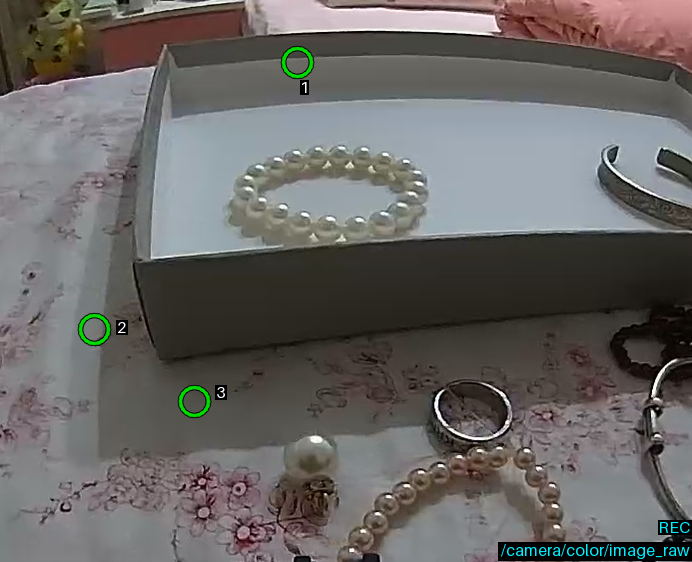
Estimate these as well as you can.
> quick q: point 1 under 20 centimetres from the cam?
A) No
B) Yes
A) No
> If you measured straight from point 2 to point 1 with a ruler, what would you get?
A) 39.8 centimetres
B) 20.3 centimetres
B) 20.3 centimetres
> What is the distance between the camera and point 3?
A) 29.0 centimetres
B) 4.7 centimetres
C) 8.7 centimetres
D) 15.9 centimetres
D) 15.9 centimetres
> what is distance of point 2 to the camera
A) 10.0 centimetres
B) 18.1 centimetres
B) 18.1 centimetres
